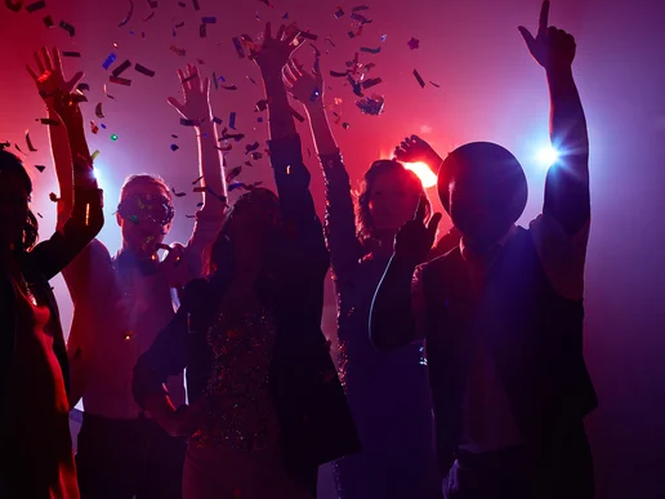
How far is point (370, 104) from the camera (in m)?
4.252
